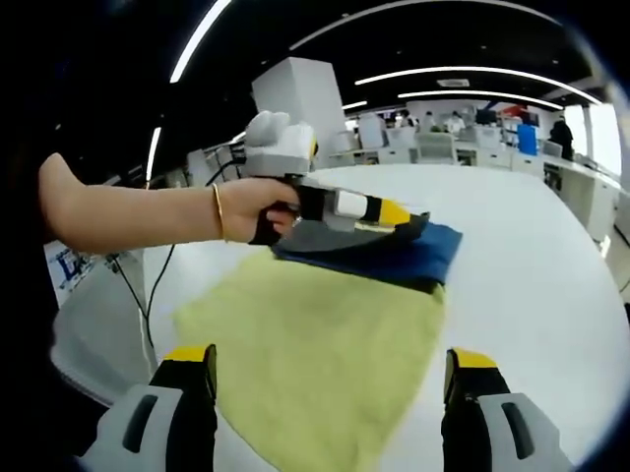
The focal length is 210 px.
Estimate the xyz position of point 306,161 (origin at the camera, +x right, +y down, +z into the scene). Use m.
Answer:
(-0.019, -0.085, 0.179)

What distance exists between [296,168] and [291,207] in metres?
0.043

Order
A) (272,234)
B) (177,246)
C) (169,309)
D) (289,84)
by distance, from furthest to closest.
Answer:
(289,84), (177,246), (169,309), (272,234)

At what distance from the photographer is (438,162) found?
1.853 metres

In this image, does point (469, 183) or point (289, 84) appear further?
point (289, 84)

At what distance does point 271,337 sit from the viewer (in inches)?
8.41

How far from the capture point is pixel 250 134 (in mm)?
168

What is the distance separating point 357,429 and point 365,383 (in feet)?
0.139

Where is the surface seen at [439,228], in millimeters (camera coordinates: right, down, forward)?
(197, -43, 326)

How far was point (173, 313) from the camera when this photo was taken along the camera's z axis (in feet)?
0.942

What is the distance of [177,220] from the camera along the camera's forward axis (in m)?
0.149

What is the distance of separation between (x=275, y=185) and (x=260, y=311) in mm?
163

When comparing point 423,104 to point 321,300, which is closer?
point 321,300

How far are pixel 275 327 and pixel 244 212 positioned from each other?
0.439 feet

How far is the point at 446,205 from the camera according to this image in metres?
0.416

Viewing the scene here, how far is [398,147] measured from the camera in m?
2.114

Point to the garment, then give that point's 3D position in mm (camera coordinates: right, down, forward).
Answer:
(315, 344), at (-11, 91, 195)

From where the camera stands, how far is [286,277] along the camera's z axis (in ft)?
1.011
